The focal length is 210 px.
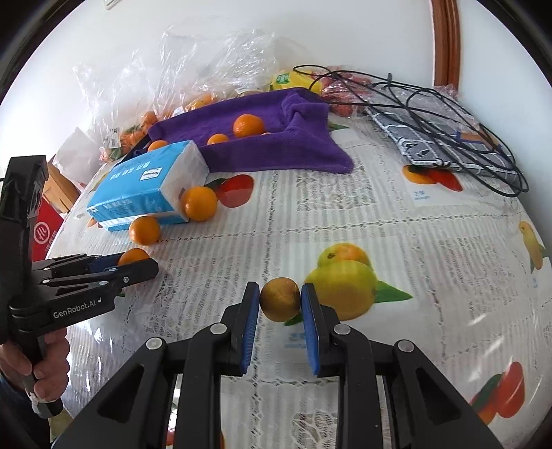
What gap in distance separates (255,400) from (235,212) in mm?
166

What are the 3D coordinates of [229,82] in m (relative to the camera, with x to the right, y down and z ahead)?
(-0.105, -0.323, 0.361)

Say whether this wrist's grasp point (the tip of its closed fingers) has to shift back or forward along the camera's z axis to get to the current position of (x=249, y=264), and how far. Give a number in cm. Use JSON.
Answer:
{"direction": "forward", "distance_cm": 4.0}

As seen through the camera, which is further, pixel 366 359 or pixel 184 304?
pixel 184 304

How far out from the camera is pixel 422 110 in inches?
9.52

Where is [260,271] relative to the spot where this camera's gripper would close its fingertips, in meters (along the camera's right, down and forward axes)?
(-0.016, -0.008, 0.034)

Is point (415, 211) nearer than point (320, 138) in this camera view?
Yes

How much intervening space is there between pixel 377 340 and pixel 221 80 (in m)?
0.50

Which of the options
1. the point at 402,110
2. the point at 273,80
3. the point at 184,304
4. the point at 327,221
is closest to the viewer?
the point at 184,304

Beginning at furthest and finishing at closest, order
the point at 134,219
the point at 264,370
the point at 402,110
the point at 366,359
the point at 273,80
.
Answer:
the point at 273,80, the point at 402,110, the point at 134,219, the point at 264,370, the point at 366,359

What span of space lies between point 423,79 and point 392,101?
11.57 inches

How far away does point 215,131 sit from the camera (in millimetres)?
339

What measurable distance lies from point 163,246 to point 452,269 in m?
0.27

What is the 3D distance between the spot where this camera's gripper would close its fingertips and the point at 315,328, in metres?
0.05

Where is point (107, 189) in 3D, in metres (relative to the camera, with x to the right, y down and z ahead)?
(-0.210, -0.055, 0.194)

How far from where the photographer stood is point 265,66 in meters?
0.34

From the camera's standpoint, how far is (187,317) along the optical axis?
0.476 ft

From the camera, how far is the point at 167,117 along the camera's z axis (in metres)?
0.41

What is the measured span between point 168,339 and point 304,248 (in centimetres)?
13.1

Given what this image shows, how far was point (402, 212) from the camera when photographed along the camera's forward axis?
0.17 m

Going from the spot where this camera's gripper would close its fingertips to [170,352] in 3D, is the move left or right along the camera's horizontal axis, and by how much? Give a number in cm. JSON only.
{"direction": "left", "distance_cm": 4.3}

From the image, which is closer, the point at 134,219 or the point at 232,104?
the point at 134,219

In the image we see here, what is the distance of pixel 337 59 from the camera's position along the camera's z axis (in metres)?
0.37

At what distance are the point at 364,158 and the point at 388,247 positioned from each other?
120 mm

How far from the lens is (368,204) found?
182 millimetres

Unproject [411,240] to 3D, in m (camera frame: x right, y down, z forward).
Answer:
(0.108, 0.005, 0.151)

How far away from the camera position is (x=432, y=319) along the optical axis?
0.359ft
